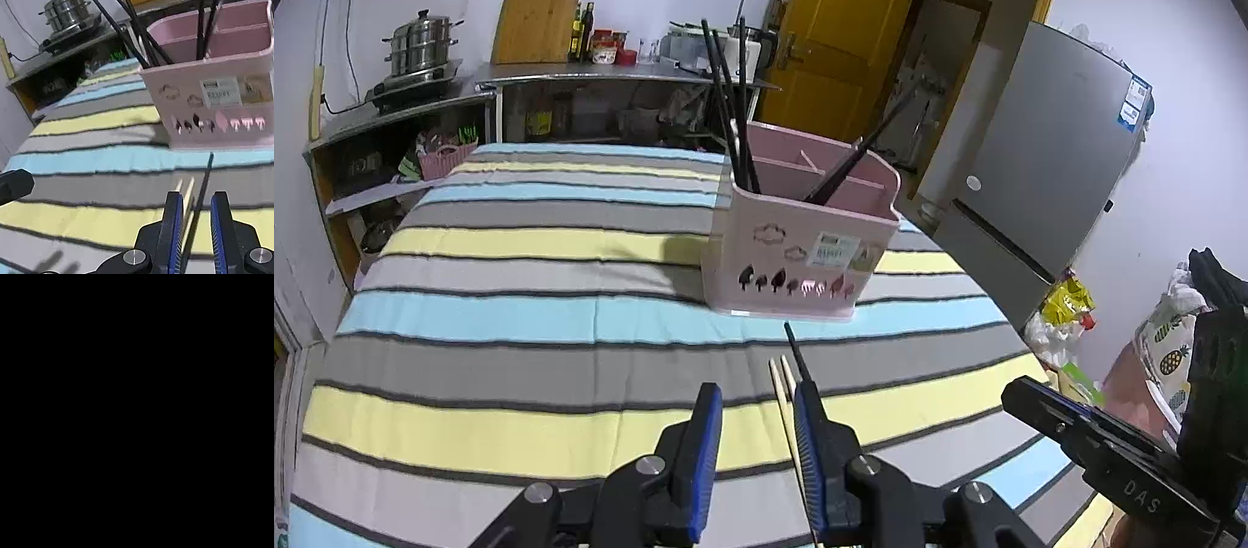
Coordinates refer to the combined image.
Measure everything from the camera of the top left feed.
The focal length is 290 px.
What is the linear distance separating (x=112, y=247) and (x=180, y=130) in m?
0.156

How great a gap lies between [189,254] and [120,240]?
7.5 centimetres

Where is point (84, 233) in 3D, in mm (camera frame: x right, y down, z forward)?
(-61, 105, 301)

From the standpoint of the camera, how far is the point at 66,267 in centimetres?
27.1

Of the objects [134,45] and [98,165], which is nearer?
[134,45]

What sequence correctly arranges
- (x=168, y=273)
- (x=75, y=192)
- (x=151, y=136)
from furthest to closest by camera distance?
(x=151, y=136) > (x=75, y=192) > (x=168, y=273)

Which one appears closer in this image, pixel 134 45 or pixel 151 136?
pixel 134 45

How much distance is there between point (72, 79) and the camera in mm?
1608

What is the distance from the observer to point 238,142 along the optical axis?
0.300 m

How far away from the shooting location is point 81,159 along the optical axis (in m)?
0.421

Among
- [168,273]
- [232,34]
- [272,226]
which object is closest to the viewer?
[168,273]

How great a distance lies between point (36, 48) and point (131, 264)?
197.2 cm

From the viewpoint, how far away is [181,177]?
30.6 cm

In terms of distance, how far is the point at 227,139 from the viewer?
0.306 metres

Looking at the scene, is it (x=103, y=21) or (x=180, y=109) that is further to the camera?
(x=103, y=21)

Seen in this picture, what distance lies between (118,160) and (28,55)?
5.280ft

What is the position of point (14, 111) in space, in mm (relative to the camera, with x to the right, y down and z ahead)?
(-696, -138, 1502)

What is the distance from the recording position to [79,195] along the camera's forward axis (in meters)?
0.356

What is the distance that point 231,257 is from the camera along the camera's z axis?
0.250 ft

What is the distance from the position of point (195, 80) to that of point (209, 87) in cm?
1.6

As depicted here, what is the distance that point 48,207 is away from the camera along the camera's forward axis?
0.366 m

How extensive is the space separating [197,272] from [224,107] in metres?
0.165

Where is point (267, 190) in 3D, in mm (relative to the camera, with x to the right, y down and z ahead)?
(119, 51, 241)
